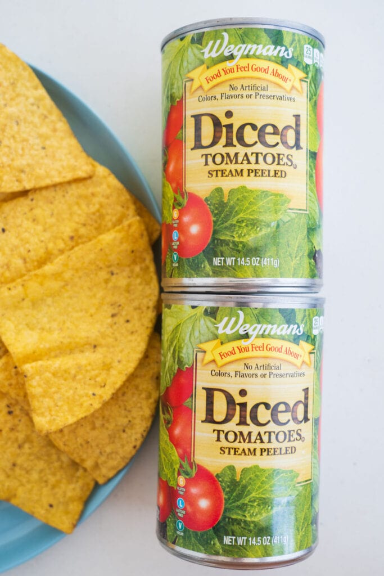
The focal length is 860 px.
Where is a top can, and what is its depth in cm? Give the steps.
Position in the image: (242, 157)
Edge pixels: (242, 290), (244, 18)
Span in the image = sqrt((244 - 242)^2 + (290 - 18)^2) = 272 px
Physical span ≈ 11.5 cm
Depth = focal length * physical span / span in the image = 860 * 11.5 / 272 = 36.4 cm
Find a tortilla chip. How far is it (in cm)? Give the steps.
Position in the image: (116, 422)
Edge pixels: (82, 465), (159, 336)
Span in the image = sqrt((159 - 82)^2 + (465 - 336)^2) = 150 px
Physical span ≈ 7.4 cm
Depth = focal length * physical span / span in the image = 860 * 7.4 / 150 = 42.4 cm
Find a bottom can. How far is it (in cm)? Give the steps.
Position in the image: (240, 430)
Edge pixels: (238, 568), (242, 296)
Span in the image = sqrt((242 - 238)^2 + (568 - 296)^2) = 272 px
Physical span ≈ 11.6 cm
Depth = focal length * physical span / span in the image = 860 * 11.6 / 272 = 36.7 cm
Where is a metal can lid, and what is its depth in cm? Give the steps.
Position in the image: (244, 25)
Edge pixels: (163, 39), (321, 34)
Span in the image = sqrt((321 - 163)^2 + (39 - 34)^2) = 158 px
Physical span ≈ 6.7 cm
Depth = focal length * physical span / span in the image = 860 * 6.7 / 158 = 36.5 cm
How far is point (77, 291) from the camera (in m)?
0.417
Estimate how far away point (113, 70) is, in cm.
45.1
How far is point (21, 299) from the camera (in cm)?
41.1
